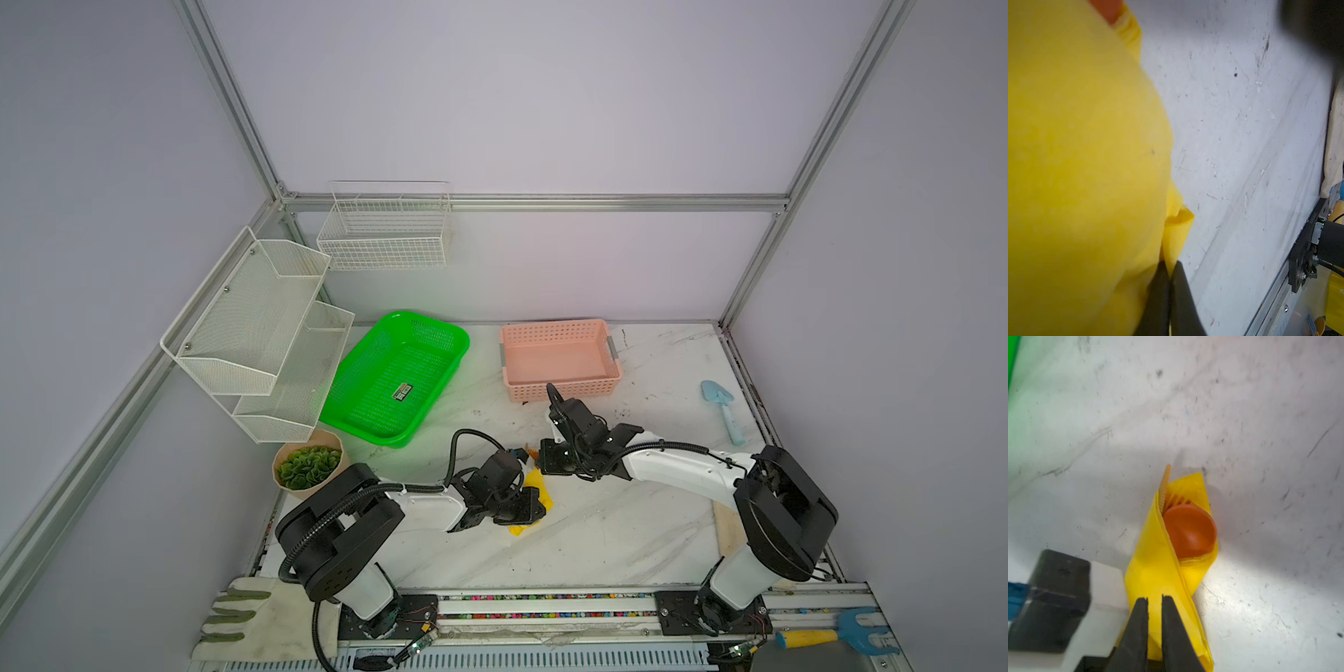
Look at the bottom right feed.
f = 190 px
As far as I can tell, pixel (x=1286, y=403) is 0.12m from the camera.
From the lens, pixel (x=1225, y=459) is about 0.14m away.
The distance between the lens and pixel (x=1273, y=569) is 0.13m.
Relative to the camera, pixel (x=1115, y=358) sits at a depth of 0.16m.
Pixel (x=1317, y=625) lies at roughly 0.13m from the camera.
